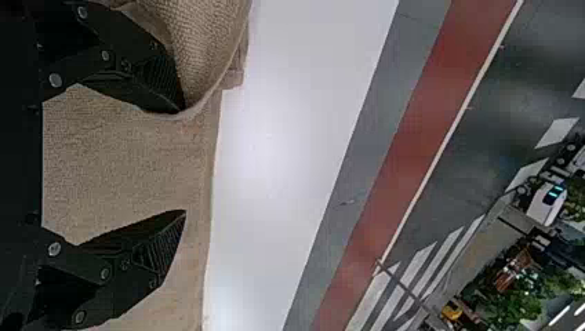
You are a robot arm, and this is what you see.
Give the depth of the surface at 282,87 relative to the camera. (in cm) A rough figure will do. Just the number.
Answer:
30
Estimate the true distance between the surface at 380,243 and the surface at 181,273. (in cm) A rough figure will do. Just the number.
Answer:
310
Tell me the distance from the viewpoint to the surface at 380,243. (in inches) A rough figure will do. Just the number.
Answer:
124
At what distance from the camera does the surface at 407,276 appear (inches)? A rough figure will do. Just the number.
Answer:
176
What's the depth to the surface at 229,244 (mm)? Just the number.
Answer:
381
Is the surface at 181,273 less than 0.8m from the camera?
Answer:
yes
